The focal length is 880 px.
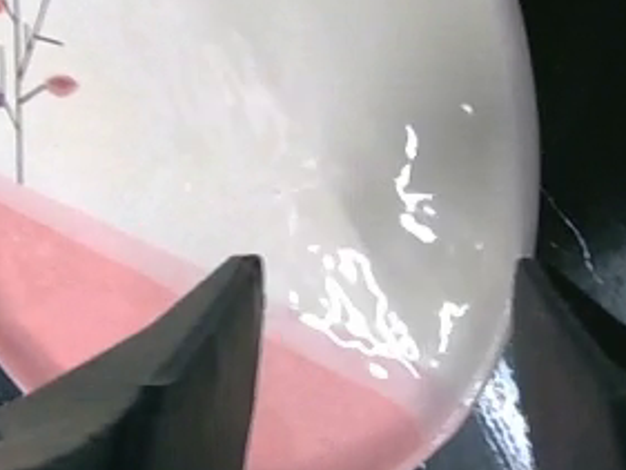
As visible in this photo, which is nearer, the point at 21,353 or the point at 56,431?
the point at 56,431

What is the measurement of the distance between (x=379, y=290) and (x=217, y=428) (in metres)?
0.064

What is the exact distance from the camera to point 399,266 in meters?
0.168

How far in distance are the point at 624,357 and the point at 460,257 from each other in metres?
0.061

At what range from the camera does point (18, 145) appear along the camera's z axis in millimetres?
247

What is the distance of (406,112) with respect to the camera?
150 mm

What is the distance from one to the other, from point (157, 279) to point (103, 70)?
5.3 cm

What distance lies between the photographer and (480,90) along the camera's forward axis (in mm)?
137

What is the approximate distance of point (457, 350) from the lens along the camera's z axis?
6.52 inches

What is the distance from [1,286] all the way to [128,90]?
3.41 inches

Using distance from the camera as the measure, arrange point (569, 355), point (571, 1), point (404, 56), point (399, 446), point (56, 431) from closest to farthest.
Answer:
point (56, 431)
point (569, 355)
point (404, 56)
point (399, 446)
point (571, 1)

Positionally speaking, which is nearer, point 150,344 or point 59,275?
point 150,344

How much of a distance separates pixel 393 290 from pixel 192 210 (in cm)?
5.8

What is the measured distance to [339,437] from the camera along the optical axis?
0.193 metres

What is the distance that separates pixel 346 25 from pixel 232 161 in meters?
0.048

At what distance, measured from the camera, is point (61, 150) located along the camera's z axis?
235 mm

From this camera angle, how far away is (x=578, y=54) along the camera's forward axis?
0.712 feet

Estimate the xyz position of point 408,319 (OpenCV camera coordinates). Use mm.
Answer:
(19, 16, 172)

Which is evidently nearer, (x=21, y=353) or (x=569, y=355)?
(x=569, y=355)

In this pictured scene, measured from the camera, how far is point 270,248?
19.1cm

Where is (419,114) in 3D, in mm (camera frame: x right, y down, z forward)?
(18, -21, 148)

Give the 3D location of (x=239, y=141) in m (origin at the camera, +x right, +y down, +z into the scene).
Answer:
(-0.015, -0.020, 0.186)

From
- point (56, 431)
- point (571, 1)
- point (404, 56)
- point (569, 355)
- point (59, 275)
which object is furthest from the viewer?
point (59, 275)
